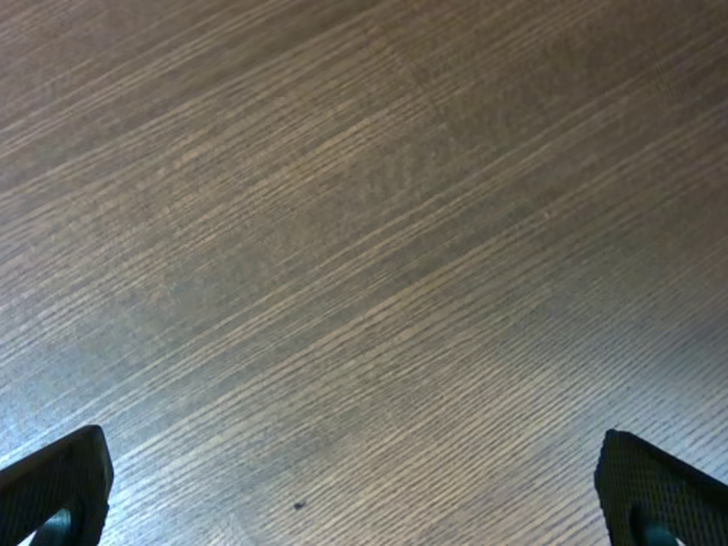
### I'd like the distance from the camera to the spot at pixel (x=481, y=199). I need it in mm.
222 mm

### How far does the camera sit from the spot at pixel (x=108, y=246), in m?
0.213 m

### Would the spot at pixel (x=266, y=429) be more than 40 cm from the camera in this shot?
nope

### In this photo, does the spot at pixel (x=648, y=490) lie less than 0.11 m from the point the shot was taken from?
yep

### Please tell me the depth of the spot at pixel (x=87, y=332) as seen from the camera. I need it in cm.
20.9 cm

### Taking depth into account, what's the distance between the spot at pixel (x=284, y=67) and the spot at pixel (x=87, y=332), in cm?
14.7 cm

